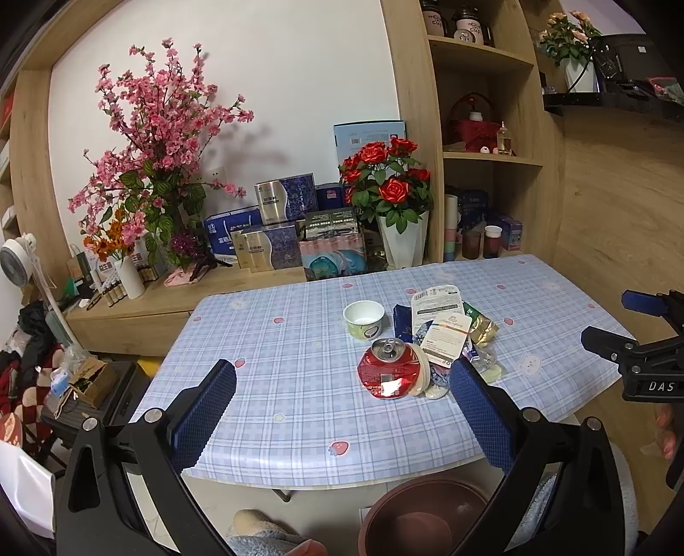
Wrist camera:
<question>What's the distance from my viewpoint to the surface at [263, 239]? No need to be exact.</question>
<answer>93 cm</answer>
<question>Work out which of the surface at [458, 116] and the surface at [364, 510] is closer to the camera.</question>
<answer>the surface at [364, 510]</answer>
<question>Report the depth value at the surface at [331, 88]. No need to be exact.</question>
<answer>84 cm</answer>
